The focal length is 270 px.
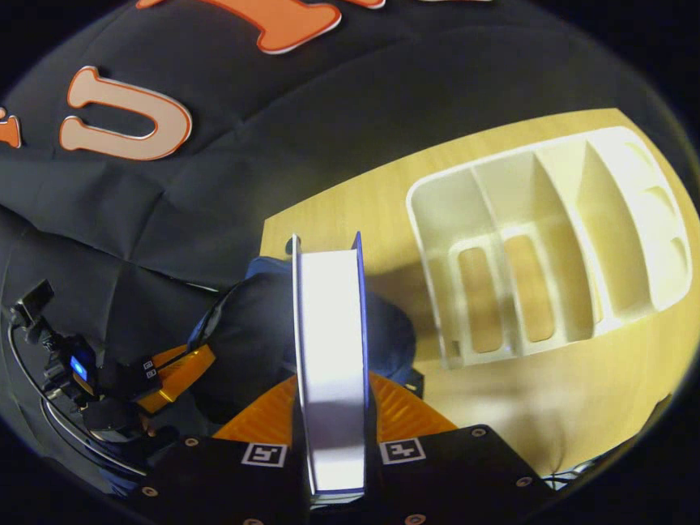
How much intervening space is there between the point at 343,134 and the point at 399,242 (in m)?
0.271

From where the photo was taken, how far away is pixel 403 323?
1.434 ft

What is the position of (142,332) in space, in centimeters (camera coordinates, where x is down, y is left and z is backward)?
(30.8, 78.9, -72.5)

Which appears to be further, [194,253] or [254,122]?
[194,253]

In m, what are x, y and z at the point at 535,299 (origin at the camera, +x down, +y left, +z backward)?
(0.064, -0.301, -0.335)

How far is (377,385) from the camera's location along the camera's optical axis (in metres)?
0.125

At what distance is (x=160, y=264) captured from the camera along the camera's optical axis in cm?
64.9

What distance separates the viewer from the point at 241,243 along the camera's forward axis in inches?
28.82

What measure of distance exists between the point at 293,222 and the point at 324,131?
32.4cm

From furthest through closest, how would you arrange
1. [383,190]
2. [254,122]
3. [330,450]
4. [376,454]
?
[383,190]
[254,122]
[330,450]
[376,454]

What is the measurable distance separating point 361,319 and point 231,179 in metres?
0.522

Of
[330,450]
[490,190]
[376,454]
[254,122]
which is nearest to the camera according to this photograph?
[376,454]

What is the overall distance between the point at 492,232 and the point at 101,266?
3.249 feet

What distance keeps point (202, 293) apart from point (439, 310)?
828 millimetres

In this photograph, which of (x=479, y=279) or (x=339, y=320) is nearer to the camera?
(x=339, y=320)

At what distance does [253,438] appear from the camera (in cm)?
7.2

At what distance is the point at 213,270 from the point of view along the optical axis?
2.508ft

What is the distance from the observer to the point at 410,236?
20.07 inches

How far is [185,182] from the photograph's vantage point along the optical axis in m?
0.477

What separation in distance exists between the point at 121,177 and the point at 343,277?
0.613m

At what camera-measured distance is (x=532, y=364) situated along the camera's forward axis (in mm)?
306

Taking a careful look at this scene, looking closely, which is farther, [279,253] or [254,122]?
[279,253]

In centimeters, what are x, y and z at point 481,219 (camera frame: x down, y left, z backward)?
(-7.2, -19.9, -35.1)
